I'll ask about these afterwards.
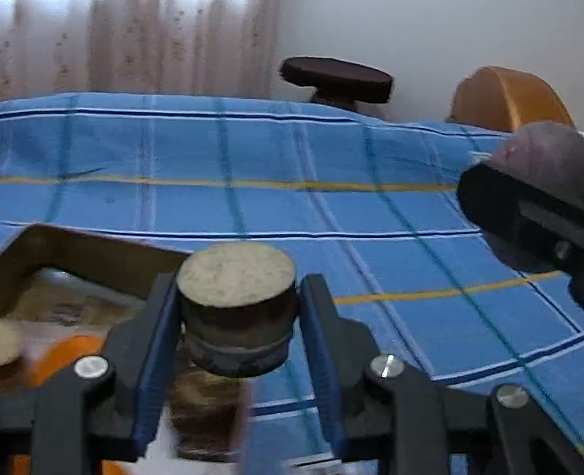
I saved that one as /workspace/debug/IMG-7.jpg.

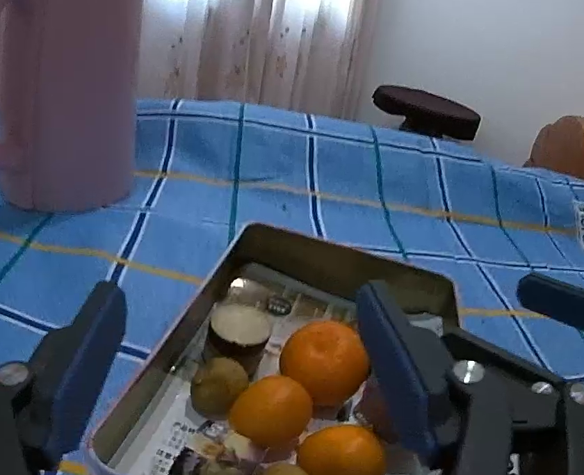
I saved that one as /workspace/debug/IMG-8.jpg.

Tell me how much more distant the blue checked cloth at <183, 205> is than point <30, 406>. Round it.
12 inches
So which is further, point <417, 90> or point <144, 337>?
point <417, 90>
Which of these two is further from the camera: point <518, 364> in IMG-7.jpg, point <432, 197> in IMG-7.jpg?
point <432, 197> in IMG-7.jpg
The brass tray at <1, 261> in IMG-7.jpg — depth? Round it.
8 inches
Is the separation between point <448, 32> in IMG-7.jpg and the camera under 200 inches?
yes
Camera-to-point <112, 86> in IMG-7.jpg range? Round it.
50 inches
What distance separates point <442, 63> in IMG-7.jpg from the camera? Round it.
90 inches
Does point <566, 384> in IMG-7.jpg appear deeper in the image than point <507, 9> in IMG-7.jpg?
no
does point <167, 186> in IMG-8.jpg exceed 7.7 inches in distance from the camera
yes
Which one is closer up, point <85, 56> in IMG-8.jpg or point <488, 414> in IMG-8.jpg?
point <488, 414> in IMG-8.jpg
